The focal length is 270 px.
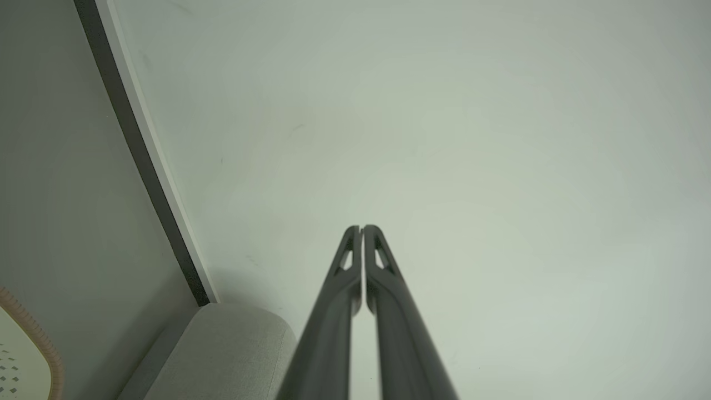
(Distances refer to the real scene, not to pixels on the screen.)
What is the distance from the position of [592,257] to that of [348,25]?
80.3 centimetres

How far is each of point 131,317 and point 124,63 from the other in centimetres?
51.8

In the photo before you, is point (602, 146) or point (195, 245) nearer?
point (602, 146)

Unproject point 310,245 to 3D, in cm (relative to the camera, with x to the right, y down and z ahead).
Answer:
(-11.5, 8.6, 69.5)

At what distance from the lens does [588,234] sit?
651 mm

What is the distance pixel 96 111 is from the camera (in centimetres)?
48.6

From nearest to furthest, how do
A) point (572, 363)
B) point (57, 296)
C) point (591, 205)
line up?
point (57, 296) < point (591, 205) < point (572, 363)

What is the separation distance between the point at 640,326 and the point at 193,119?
4.536 ft

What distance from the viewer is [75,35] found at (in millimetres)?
435

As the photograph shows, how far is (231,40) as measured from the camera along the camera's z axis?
467 millimetres

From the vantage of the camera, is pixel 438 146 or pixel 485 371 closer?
pixel 438 146

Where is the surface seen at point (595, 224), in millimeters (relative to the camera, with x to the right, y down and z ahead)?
(582, 32, 636)

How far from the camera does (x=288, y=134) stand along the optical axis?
1.806 ft

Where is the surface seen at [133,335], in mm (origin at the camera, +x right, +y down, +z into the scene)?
(-490, 274, 574)

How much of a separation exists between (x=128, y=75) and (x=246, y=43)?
0.782 feet

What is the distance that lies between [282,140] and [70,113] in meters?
0.361

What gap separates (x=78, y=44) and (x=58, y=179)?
24.3 centimetres

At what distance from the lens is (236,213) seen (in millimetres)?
651

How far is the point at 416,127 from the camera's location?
0.539 meters

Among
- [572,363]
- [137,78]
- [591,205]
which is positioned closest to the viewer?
[137,78]

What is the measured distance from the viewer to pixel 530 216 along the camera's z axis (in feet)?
2.087

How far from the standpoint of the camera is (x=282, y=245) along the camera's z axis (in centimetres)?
69.7

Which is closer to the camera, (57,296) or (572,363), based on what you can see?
(57,296)
